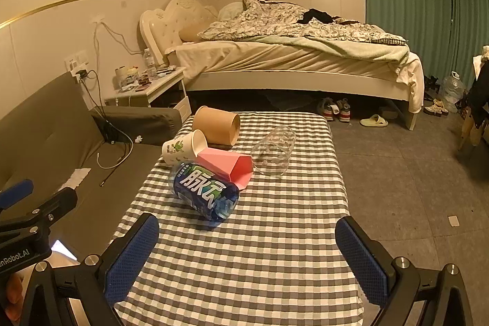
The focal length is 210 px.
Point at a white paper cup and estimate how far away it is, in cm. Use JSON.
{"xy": [184, 148], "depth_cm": 39.6}
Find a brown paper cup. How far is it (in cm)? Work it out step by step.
Position in the image: (220, 126)
Opposite edges: (193, 121), (238, 132)
Apparent size = sqrt((238 - 193)**2 + (132 - 121)**2) = 46 px
True size ~ 10.4 cm
Depth = focal length * true size / apparent size = 210 * 10.4 / 46 = 47.5 cm
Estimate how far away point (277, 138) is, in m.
0.49
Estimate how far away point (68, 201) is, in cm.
12.3
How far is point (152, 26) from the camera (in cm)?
127.4
